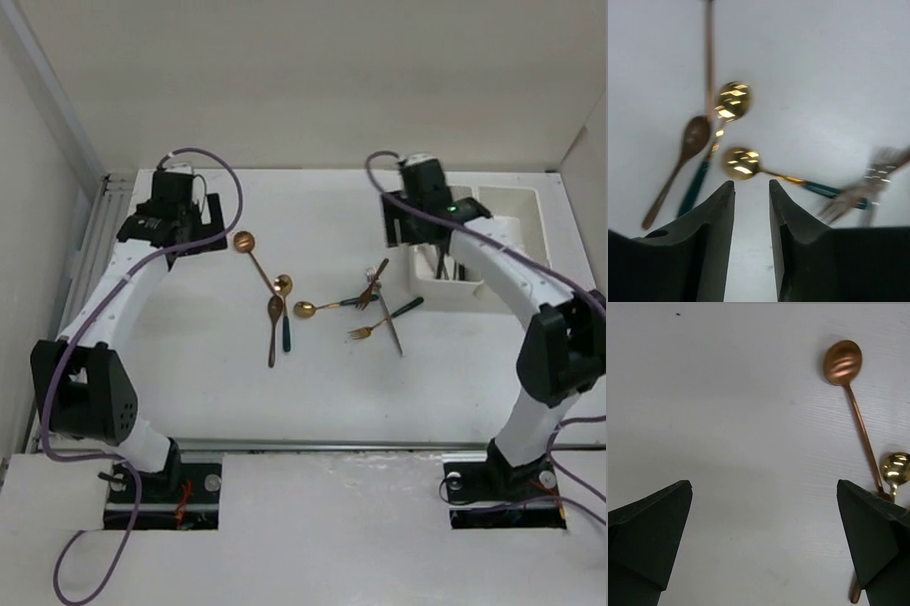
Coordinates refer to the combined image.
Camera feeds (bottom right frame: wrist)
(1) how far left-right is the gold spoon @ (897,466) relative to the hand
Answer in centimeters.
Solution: My estimate is 16.2 cm to the right.
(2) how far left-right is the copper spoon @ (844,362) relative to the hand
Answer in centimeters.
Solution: My estimate is 8.9 cm to the right.
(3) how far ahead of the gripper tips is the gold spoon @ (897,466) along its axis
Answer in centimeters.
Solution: Approx. 10.1 cm.
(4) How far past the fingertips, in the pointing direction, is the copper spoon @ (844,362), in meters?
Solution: Roughly 0.179 m.
